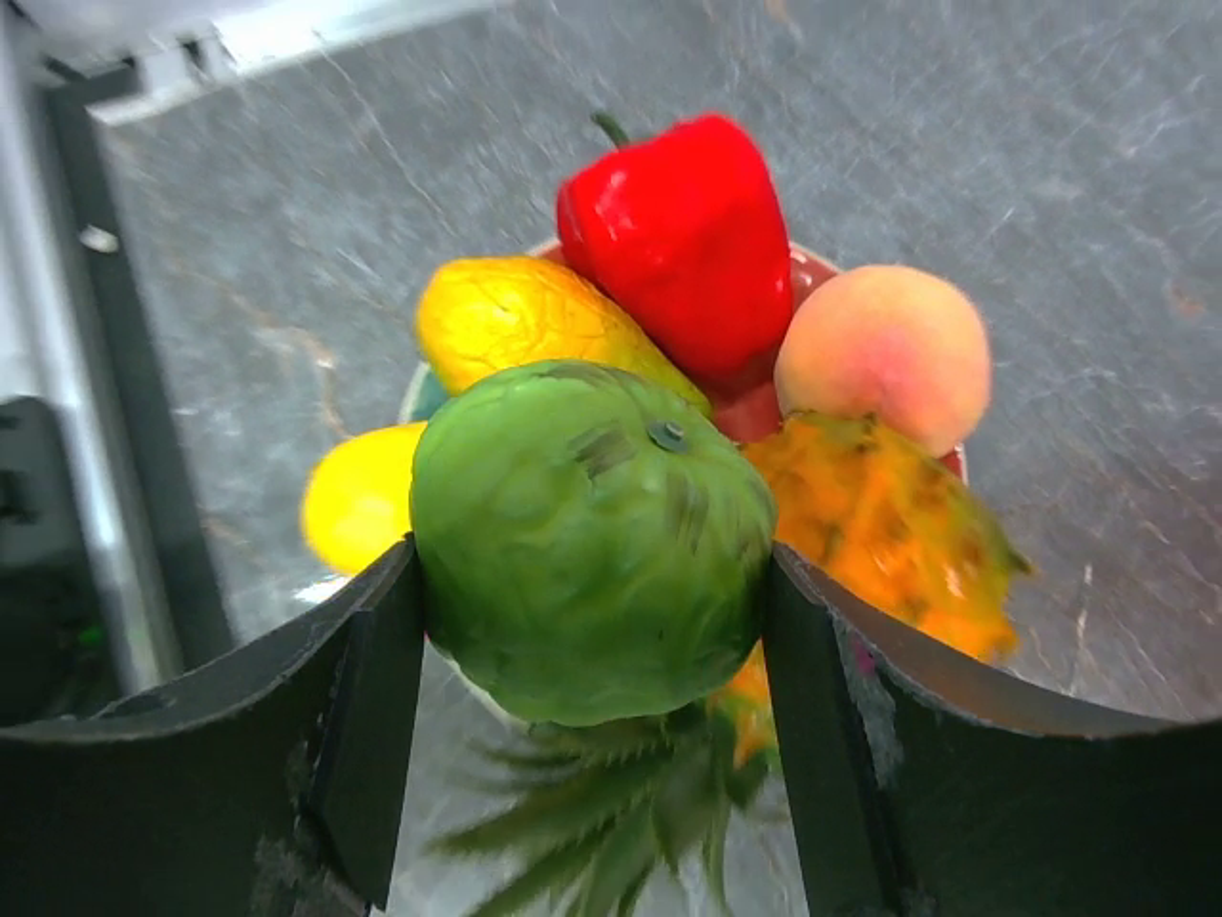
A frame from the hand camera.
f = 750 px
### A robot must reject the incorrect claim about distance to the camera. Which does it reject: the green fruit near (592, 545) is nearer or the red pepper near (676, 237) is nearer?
the red pepper is nearer

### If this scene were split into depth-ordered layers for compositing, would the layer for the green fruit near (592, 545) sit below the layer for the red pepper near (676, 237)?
no

